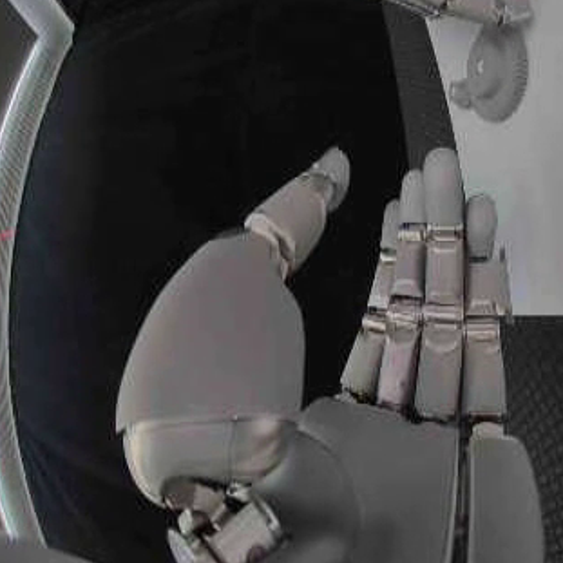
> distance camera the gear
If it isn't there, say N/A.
About 9.3 centimetres.
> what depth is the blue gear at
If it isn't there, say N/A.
N/A
